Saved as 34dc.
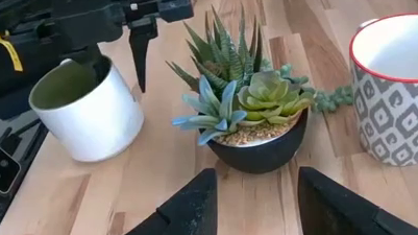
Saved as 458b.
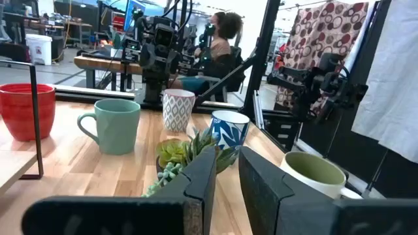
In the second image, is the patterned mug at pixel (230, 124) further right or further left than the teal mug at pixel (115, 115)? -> Right.
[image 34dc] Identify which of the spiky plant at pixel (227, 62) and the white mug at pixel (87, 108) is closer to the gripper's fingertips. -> The spiky plant.
